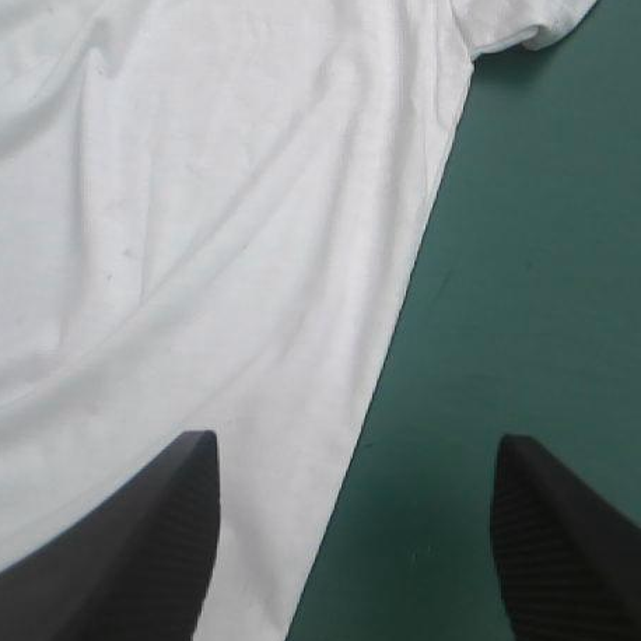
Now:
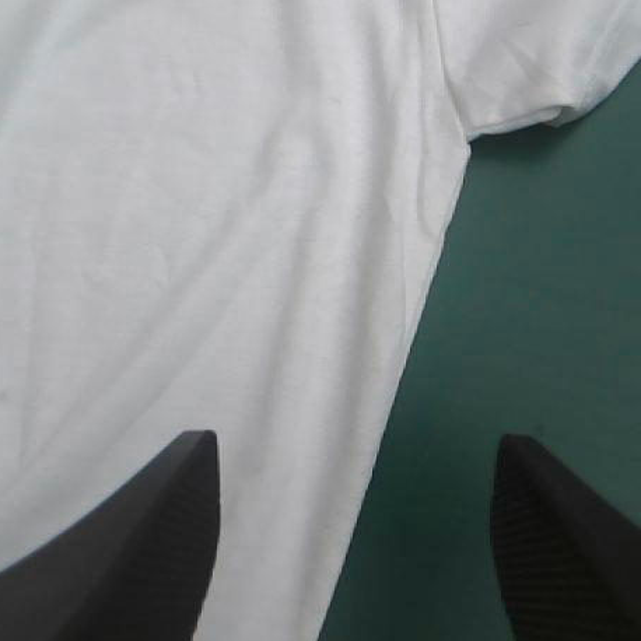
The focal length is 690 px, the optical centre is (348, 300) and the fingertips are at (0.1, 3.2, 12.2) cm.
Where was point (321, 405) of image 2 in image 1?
[364, 250]
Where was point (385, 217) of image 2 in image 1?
[411, 113]
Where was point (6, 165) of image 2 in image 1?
[130, 88]
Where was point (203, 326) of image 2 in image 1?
[276, 197]
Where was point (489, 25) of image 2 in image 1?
out of view
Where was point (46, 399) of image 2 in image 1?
[160, 253]
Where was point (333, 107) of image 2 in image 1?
[371, 40]
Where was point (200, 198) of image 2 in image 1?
[274, 108]
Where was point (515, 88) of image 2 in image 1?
[504, 16]
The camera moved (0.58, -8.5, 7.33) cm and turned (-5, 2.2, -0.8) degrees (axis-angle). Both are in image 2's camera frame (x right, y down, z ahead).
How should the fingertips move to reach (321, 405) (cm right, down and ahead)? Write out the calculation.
Match in image 1: (364, 250)
Lens distortion: small
Corrected for the turn = (364, 250) rotated by (5, -2.2, 0.8) degrees = (339, 189)
Parallax in y = 189 − 405 = -216 px
Pixels from centre = 189 − 300 = -111 px
Depth = (focal length × move down − pixels from centre × move ahead) ÷ parallax = (690 × (-8.5) − (-111) × 7.33) ÷ (-216) = (-5865 − (-813.63)) ÷ (-216) = -5051.37 ÷ (-216) = 23.4 cm
Right of the camera = (x − centre x) × depth ÷ focal length = (321 − 348) × 23.4 ÷ 690 = -0.9 cm
Down from the camera = (y − centre y) × depth ÷ focal length = (405 − 300) × 23.4 ÷ 690 = 3.6 cm
Offset = (right, down, depth) − fingertips = (-0.9, 3.6, 23.4) − (0.1, 3.2, 12.2) = (-1.0, 0.4, 11.2) cm
Between the fingers? no
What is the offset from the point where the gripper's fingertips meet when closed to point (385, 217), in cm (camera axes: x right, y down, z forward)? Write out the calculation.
Match in image 1: (411, 113)
Lens distortion: small
Corrected for the turn = (411, 113) rotated by (5, -2.2, 0.8) degrees = (389, 48)
Parallax in y = 48 − 217 = -169 px
Pixels from centre = 48 − 300 = -252 px
Depth = (focal length × move down − pixels from centre × move ahead) ÷ parallax = (690 × (-8.5) − (-252) × 7.33) ÷ (-169) = (-5865 − (-1847.16)) ÷ (-169) = -4017.84 ÷ (-169) = 23.8 cm
Right of the camera = (x − centre x) × depth ÷ focal length = (385 − 348) × 23.8 ÷ 690 = 1.3 cm
Down from the camera = (y − centre y) × depth ÷ focal length = (217 − 300) × 23.8 ÷ 690 = -2.9 cm
Offset = (right, down, depth) − fingertips = (1.3, -2.9, 23.8) − (0.1, 3.2, 12.2) = (1.2, -6.1, 11.6) cm
Between the fingers? no
